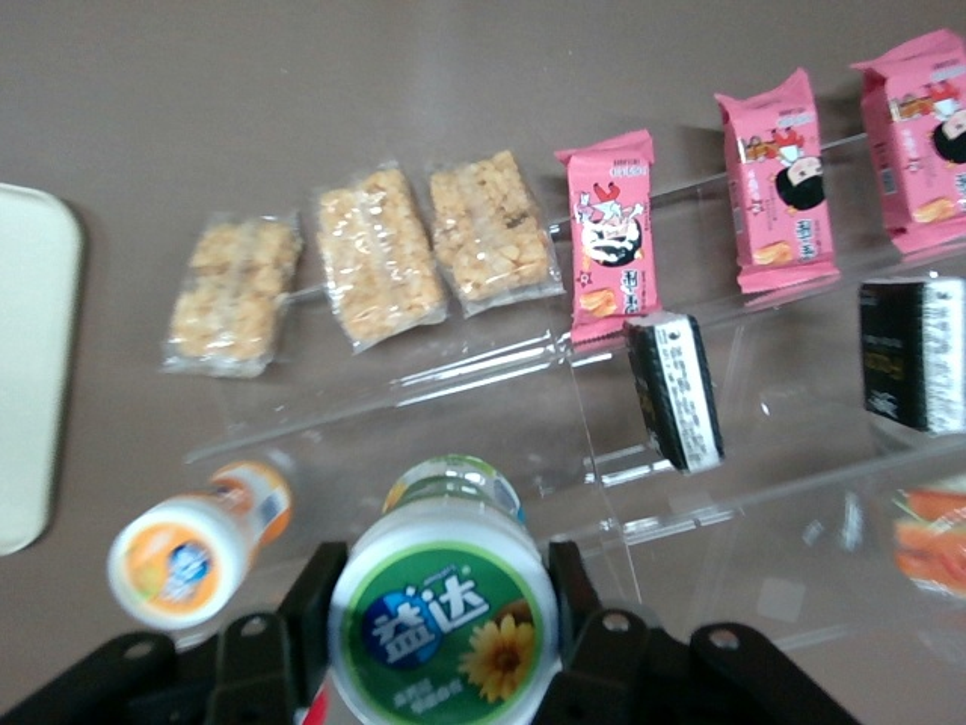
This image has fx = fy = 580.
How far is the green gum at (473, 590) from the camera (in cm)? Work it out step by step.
Physical size ≈ 4.8 cm
Endpoints: (334, 590), (551, 590)
Apparent size = 551 - 334 = 217 px
Distance from the camera = focal length * physical size / apparent size = 580 * 4.8 / 217 = 12.8 cm
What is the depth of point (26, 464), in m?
0.430
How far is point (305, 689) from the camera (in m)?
0.112
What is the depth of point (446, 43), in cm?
40.2
